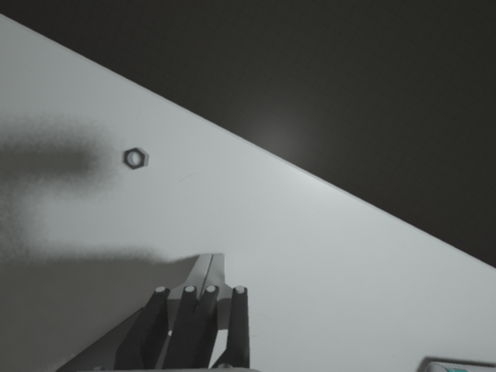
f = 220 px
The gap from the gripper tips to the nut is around 9 centimetres.
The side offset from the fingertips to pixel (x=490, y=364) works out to 23 centimetres to the right.
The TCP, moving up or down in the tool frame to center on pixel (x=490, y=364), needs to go 9 centimetres down.
